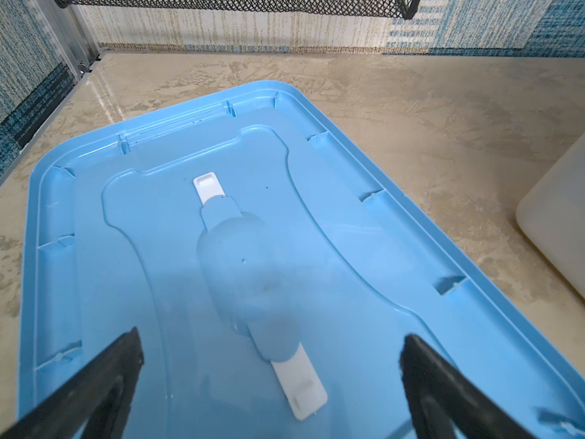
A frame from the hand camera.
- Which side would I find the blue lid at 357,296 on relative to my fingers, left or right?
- Right, judging by the image.
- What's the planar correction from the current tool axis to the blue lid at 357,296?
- Move 0.055 meters right and 0.038 meters down.
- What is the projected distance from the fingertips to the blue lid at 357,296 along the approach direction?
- 0.059 meters along the approach axis.
